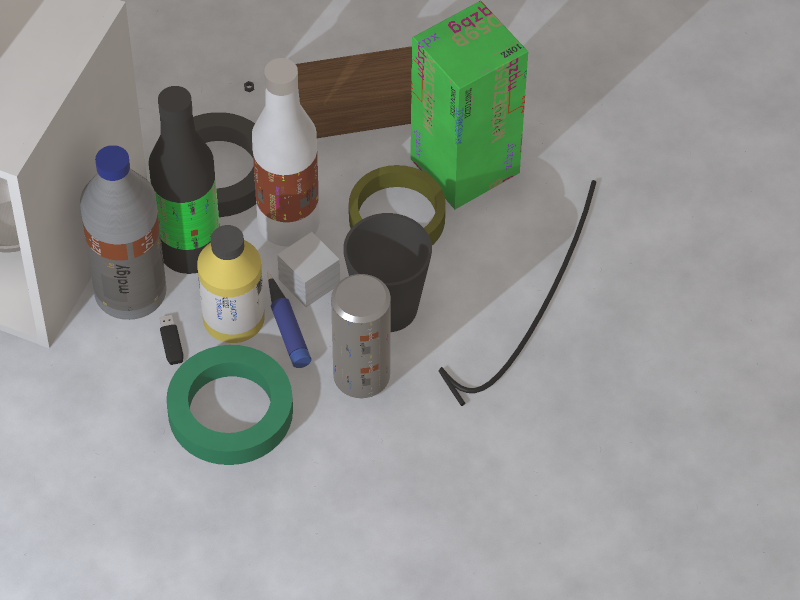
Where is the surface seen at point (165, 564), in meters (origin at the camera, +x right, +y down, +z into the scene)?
(-0.209, 0.235, 2.385)

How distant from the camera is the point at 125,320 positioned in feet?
8.302

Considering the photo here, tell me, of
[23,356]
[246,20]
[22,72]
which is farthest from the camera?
[246,20]

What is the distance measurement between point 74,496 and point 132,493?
2.06 inches

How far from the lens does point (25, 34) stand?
7.796ft

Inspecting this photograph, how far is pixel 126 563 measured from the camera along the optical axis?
2.385 metres

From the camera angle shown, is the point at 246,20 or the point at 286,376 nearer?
the point at 286,376

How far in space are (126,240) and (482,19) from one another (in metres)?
0.391

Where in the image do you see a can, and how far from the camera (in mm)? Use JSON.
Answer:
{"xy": [361, 335], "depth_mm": 2390}

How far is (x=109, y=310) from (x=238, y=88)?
296mm

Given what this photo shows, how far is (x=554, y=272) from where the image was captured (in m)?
2.564

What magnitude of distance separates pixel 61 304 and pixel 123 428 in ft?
0.445

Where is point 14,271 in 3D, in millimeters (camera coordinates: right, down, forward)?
(-367, -27, 2548)

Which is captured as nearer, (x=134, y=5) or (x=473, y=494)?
(x=473, y=494)

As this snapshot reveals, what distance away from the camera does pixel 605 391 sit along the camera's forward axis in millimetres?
2489

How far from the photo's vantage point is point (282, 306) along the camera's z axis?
8.261 ft

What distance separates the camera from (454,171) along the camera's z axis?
255.6 cm

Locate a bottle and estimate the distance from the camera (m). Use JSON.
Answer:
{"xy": [285, 160], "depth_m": 2.465}

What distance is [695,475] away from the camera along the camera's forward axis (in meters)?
2.439
